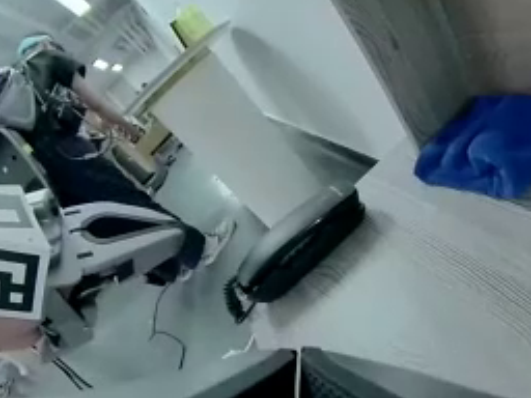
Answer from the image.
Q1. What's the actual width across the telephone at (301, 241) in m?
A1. 0.07 meters

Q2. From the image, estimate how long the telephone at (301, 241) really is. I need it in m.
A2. 0.19 meters

